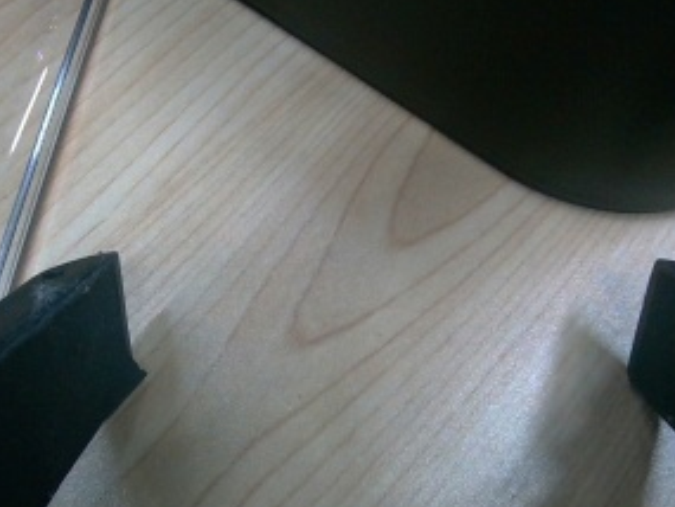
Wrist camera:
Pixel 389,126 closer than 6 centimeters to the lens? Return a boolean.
false

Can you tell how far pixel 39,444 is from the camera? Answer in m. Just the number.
0.063

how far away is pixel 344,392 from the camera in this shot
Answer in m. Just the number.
0.093

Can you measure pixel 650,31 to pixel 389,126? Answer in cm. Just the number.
5.6

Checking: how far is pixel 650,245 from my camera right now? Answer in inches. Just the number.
4.2

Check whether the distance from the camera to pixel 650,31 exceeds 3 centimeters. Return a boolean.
true

